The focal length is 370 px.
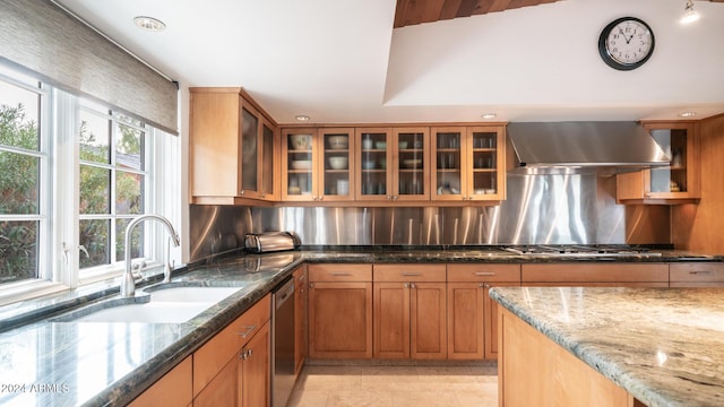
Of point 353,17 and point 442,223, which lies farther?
point 442,223

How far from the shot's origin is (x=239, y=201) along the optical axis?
8.16ft

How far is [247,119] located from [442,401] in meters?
2.34

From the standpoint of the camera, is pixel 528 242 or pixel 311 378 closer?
pixel 311 378

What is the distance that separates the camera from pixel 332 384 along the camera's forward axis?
8.66 ft

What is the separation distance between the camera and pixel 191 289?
1.90m

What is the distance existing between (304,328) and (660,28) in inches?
136

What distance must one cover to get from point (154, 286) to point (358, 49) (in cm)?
157

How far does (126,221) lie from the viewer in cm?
202

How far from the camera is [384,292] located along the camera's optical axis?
2906 mm

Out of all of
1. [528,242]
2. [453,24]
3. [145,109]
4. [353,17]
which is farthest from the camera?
[528,242]

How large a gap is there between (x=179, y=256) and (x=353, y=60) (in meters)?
1.57

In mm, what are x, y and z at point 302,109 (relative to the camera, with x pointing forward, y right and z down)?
(2850, -462, -735)

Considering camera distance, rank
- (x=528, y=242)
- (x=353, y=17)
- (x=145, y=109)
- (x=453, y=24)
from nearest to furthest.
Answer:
(x=353, y=17) → (x=145, y=109) → (x=453, y=24) → (x=528, y=242)

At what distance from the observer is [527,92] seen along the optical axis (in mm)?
2658

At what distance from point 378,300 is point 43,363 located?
7.37 feet

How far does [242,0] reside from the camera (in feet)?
4.74

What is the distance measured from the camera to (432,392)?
2551mm

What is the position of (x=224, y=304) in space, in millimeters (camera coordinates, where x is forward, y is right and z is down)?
(1417, -532, 392)

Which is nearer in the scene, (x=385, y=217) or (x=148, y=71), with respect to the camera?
(x=148, y=71)

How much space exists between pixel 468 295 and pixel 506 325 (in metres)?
1.31

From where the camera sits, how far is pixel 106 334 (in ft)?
3.58

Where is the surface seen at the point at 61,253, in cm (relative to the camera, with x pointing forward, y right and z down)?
(157, -128, 22)
